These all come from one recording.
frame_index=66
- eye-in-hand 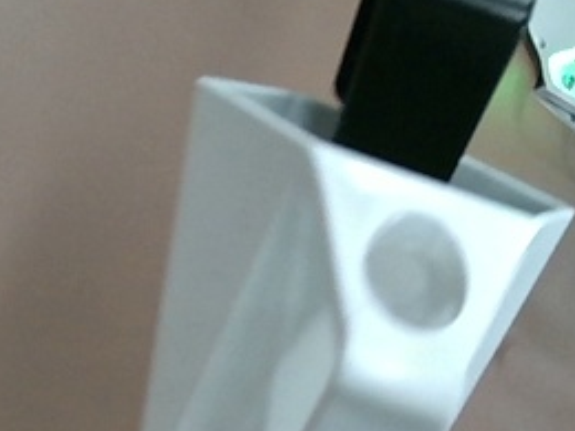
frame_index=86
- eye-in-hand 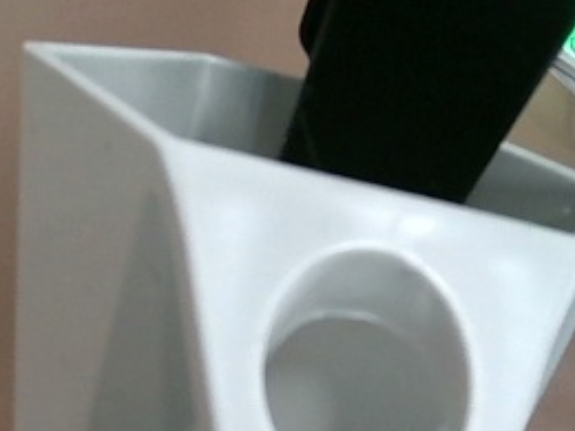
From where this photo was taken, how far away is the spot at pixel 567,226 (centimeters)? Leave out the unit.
15.1
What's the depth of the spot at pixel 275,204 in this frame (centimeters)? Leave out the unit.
10.4
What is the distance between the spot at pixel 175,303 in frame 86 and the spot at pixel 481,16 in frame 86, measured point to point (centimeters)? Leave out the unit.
6.9
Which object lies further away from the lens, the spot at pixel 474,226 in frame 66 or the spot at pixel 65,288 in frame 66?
spot at pixel 65,288 in frame 66
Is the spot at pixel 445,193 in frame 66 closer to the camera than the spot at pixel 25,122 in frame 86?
No.
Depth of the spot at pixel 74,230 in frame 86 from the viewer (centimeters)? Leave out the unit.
11.8
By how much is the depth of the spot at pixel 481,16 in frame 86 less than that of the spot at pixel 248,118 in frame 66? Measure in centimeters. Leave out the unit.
10.8
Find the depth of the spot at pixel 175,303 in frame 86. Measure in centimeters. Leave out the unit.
10.3
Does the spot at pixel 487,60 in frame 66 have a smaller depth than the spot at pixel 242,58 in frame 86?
Yes.
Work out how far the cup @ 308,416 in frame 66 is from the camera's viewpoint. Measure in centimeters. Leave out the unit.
22.2
